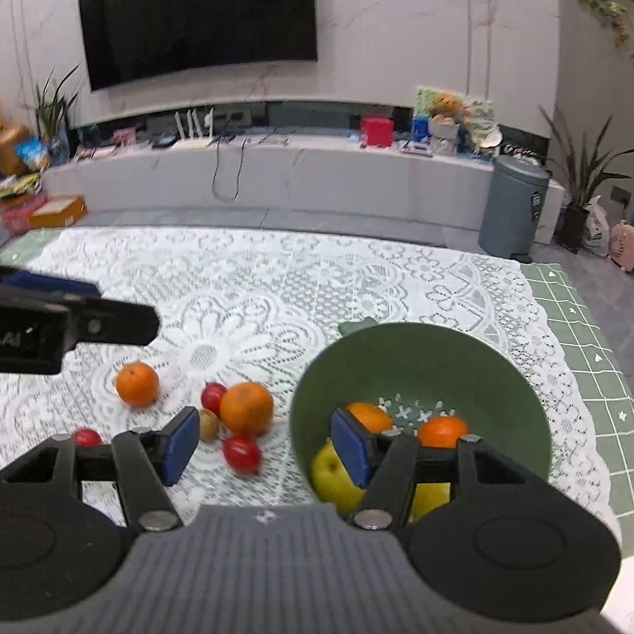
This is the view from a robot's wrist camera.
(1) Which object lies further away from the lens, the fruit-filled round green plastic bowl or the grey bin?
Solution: The grey bin
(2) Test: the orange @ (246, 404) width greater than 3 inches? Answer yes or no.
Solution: No
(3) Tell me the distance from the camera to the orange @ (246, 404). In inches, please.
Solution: 11.6 inches
